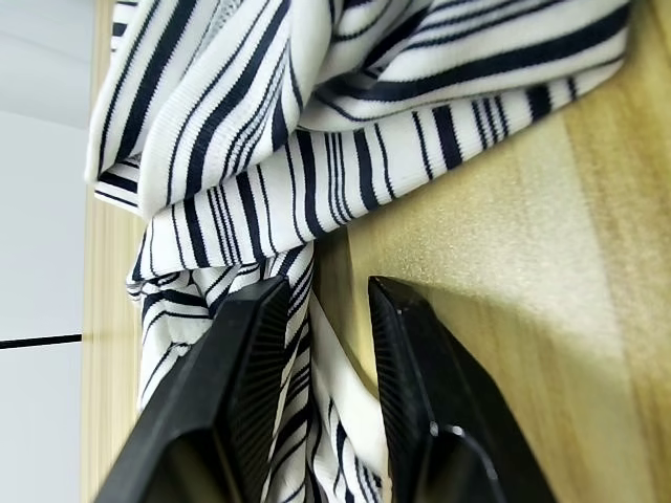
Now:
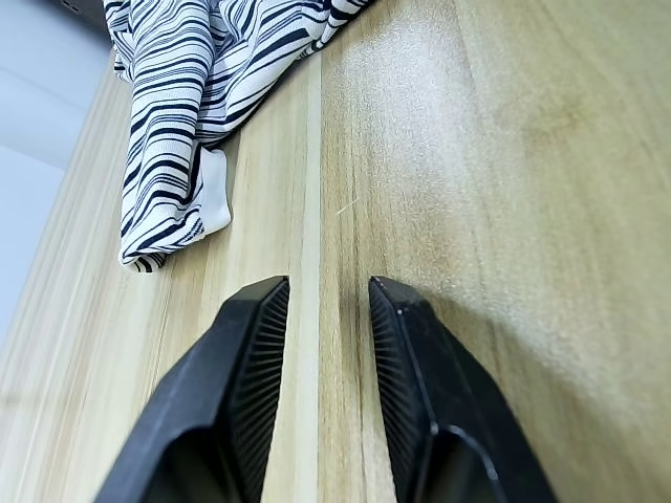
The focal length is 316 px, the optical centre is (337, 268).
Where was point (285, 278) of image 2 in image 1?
on the gripper
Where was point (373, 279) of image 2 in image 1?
on the gripper
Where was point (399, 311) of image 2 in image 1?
on the gripper
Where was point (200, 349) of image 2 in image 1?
on the gripper
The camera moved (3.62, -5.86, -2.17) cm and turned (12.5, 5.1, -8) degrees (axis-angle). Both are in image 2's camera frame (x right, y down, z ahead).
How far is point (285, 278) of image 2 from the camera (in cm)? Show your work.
In image 1: it moves with the camera, so can't triangulate
Depth ≈ 9.6 cm
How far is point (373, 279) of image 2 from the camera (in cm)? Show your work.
In image 1: it moves with the camera, so can't triangulate
Depth ≈ 10.8 cm
